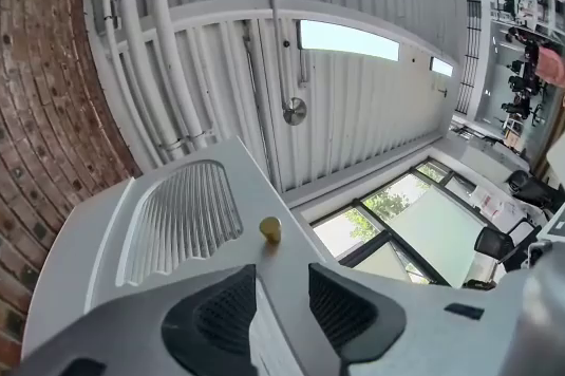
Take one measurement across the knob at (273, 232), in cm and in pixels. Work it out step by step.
True span ≈ 2.4 cm
Opposite edges: (265, 219), (279, 241)
Apparent span = √((279 − 265)² + (241 − 219)²) = 26 px
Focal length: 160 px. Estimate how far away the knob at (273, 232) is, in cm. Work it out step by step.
Depth = focal length × true span ÷ apparent span = 160 × 2.4 ÷ 26 = 14.8 cm
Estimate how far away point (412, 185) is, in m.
2.55
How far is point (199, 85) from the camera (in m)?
1.03
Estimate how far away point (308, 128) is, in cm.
168.3
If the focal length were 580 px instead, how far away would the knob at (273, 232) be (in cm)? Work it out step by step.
Depth = focal length × true span ÷ apparent span = 580 × 2.4 ÷ 26 = 53.5 cm
